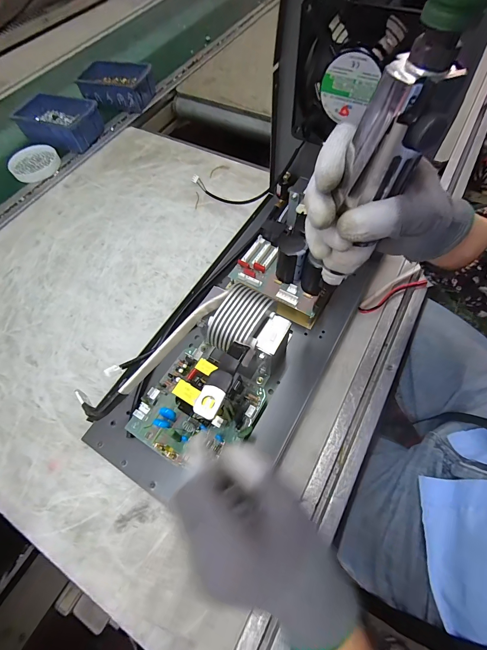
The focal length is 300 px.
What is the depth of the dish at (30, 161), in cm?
55.6
